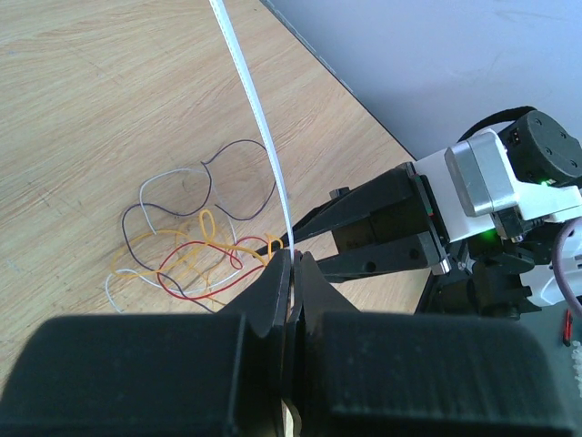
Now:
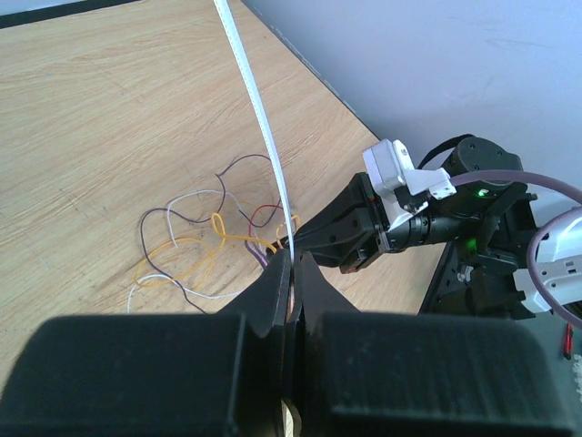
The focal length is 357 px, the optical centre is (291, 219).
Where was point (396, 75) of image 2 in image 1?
[396, 50]
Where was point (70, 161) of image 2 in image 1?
[39, 151]
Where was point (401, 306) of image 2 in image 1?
[400, 298]
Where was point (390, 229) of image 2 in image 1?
moved
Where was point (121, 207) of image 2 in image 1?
[98, 201]
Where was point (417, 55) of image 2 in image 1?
[420, 29]
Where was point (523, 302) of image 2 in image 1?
[529, 298]
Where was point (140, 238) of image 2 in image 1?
[121, 234]
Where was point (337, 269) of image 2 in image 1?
hidden
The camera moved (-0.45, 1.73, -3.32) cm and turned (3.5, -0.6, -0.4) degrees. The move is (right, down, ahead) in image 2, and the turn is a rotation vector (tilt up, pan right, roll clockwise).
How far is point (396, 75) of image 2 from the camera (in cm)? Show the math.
Same point in image 1: (396, 50)
Lens distortion: small
Corrected for the turn = (396, 50) rotated by (-3.5, 0.6, 0.4) degrees = (398, 76)
Parallax in x = 398 - 396 = 2 px, too small to triangulate
Estimated depth ≈ 74.1 cm
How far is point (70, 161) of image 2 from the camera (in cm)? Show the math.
Same point in image 1: (39, 151)
Lens distortion: small
Corrected for the turn = (39, 151) rotated by (-3.5, 0.6, 0.4) degrees = (47, 172)
Parallax in x = 47 - 70 = -23 px
Pixels from centre = 47 - 291 = -244 px
Depth = (focal length * move right - pixels from centre * move ahead) / parallax = (357 * (-0.45) - (-244) * (-3.32)) / (-23) = (-160.65 - 810.08) / (-23) = -970.73 / (-23) = 42.2 cm
